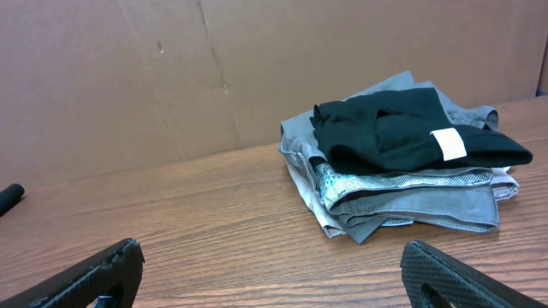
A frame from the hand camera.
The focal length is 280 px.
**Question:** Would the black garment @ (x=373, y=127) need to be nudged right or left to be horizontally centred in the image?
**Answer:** Left.

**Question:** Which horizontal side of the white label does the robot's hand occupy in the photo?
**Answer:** Left.

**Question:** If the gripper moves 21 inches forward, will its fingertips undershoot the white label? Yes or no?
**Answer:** No.

